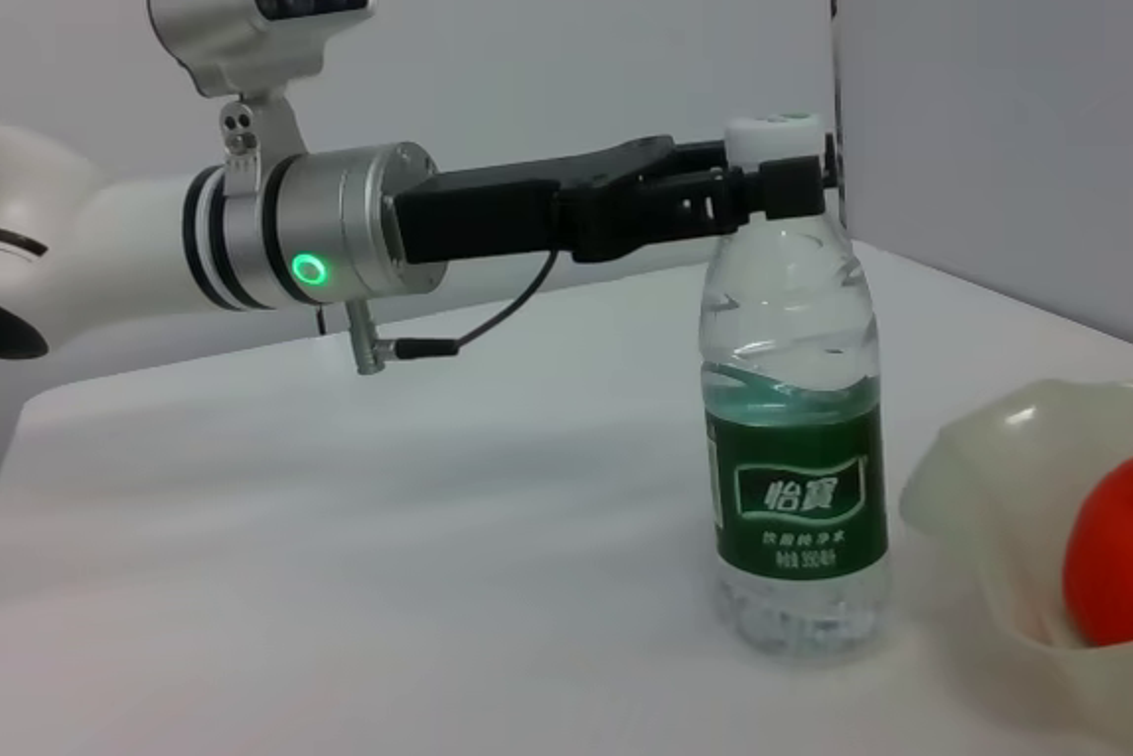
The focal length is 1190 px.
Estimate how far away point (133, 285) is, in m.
0.478
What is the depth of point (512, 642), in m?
0.442
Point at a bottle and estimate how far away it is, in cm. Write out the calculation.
Position in the image: (790, 376)
Endpoints: (782, 220), (804, 657)
Apparent span = sqrt((804 - 782)**2 + (657 - 220)**2) = 438 px
Real span ~ 15.1 cm
Distance from the camera = focal length * real span / apparent span = 1190 * 15.1 / 438 = 41.0 cm
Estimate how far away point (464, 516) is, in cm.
54.6
